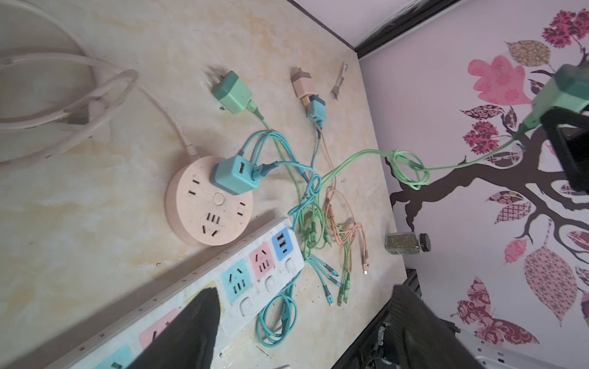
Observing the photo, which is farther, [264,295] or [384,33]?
[384,33]

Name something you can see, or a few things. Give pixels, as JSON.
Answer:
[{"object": "thin pale green cable", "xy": [365, 152]}]

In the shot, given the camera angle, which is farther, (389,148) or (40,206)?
(389,148)

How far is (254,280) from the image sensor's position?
318mm

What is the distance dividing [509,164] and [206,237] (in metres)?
0.757

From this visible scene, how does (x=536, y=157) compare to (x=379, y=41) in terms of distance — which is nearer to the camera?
(x=536, y=157)

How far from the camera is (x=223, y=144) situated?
1.156ft

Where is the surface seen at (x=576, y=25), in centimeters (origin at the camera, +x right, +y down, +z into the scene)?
(66.4, -34.8, 51.8)

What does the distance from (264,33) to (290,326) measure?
0.482 metres

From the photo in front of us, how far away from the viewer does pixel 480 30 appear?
2.081 feet

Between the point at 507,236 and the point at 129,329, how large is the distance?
82.0 cm

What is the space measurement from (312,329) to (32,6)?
1.647 feet

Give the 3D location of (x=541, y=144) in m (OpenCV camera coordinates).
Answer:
(0.616, -0.093, 0.580)

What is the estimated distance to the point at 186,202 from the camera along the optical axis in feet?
0.891

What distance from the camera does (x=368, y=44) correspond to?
0.829 meters

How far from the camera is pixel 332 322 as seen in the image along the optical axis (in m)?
0.462

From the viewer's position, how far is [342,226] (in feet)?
1.787

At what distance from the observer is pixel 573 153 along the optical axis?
0.804 feet
